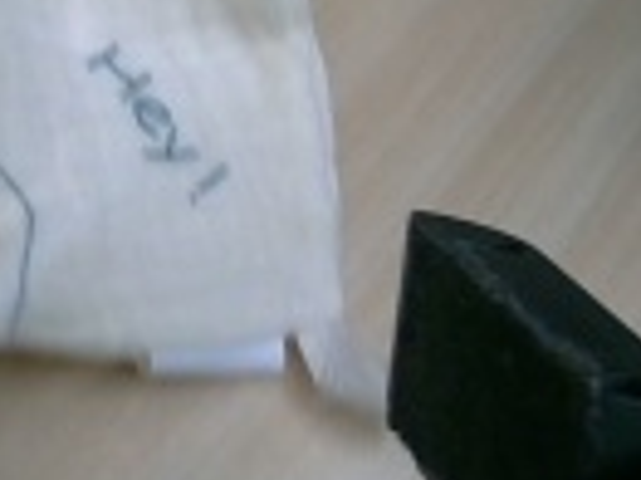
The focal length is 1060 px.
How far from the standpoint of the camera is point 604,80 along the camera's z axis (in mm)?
284

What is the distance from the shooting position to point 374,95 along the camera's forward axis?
247mm

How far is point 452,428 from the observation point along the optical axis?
0.319 ft

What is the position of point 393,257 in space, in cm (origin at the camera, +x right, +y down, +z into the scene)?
(1.4, 0.4, 22.9)

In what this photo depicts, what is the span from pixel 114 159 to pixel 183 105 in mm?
19

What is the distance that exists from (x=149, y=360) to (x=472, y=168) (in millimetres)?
95

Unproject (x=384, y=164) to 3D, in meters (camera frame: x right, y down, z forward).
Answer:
(0.013, -0.017, 0.239)

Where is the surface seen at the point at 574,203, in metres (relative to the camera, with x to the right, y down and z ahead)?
(0.056, -0.008, 0.260)

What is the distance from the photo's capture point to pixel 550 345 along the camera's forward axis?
0.083m

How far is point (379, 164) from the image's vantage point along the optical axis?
238 millimetres

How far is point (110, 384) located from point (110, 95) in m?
0.052

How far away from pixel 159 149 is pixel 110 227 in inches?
0.72

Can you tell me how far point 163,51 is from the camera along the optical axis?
0.648 feet

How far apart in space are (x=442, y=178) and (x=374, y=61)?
3.2 cm

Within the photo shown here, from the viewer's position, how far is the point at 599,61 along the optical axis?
11.29 inches

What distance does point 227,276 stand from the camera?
0.643 feet

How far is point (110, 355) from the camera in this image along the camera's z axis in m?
0.185
